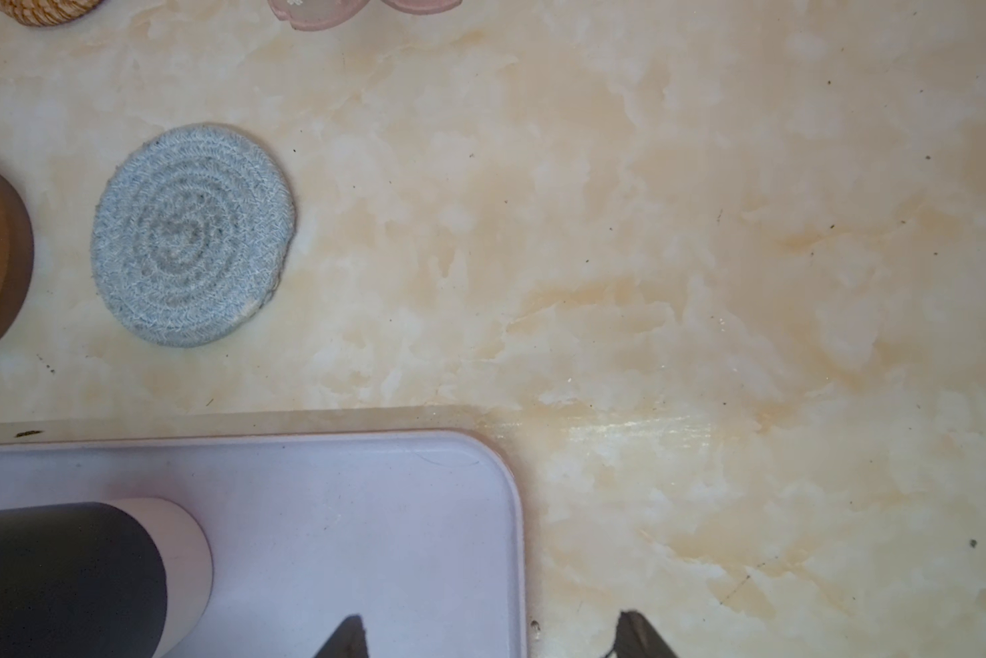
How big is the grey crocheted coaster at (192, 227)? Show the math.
Actual size ≈ 10.6 cm
Edge pixels: (158, 343), (223, 127)
Size in pixels = √((223 − 158)² + (343 − 127)²) = 226 px
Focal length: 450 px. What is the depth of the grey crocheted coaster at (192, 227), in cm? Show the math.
Depth = focal length × actual size ÷ size in pixels = 450 × 10.6 ÷ 226 = 21.1 cm
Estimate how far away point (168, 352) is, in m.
0.229
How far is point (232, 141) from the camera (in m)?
0.225
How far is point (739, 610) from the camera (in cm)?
19.2
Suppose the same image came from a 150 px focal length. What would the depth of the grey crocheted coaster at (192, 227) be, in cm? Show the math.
Depth = focal length × actual size ÷ size in pixels = 150 × 10.6 ÷ 226 = 7.0 cm
